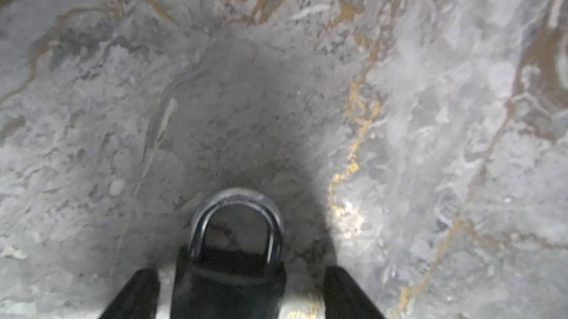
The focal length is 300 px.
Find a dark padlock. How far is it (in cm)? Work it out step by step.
Location: (225, 313)
Edge pixels: (175, 269), (286, 284)
Size in the image = sqrt((286 - 175)^2 + (284 - 269)^2) = 112 px
Physical size ≈ 3.2 cm
Depth = focal length * physical size / size in the image = 300 * 3.2 / 112 = 8.6 cm
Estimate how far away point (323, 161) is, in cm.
8.7
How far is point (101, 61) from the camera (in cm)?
8.2
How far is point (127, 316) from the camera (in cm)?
8.1
